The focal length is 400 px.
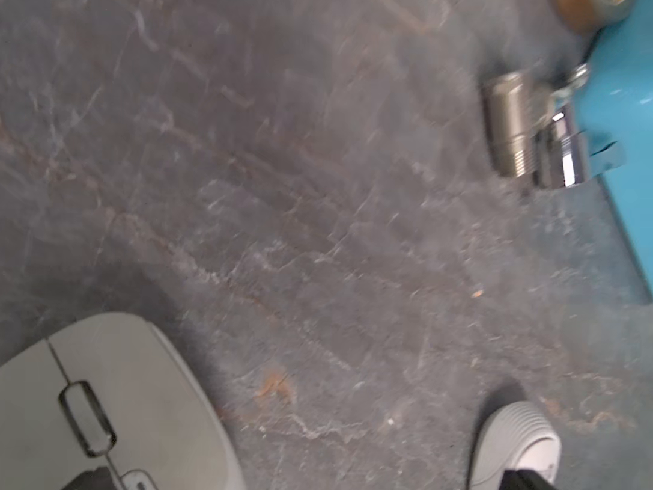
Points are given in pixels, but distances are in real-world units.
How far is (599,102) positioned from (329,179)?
20.9 cm

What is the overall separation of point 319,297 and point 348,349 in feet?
0.099

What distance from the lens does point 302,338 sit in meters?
0.177

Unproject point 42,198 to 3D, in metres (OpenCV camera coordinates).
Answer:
(-0.089, -0.013, 0.121)

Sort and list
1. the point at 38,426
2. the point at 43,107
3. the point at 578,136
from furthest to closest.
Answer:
1. the point at 578,136
2. the point at 43,107
3. the point at 38,426

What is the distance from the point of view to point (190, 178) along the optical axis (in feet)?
0.484

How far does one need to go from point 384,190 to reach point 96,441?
0.506 ft

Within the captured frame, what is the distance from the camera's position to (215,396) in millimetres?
154

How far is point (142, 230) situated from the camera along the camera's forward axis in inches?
5.43

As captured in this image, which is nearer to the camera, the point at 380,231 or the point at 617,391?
the point at 380,231

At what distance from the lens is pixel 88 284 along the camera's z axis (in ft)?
0.420

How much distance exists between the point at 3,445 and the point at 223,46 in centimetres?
13.9

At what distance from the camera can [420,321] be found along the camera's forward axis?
0.723ft

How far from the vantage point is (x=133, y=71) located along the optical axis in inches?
5.36

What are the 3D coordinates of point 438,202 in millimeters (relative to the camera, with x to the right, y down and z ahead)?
(60, -21, 225)

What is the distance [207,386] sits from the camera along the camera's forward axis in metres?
0.152

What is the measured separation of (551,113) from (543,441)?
178mm

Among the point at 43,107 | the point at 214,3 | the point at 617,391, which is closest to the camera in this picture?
the point at 43,107

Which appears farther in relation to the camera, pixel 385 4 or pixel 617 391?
pixel 617 391

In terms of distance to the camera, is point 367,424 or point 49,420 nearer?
point 49,420

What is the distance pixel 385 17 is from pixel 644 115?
182 mm

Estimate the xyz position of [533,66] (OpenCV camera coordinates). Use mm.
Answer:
(129, -104, 271)

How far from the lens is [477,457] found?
0.801 ft
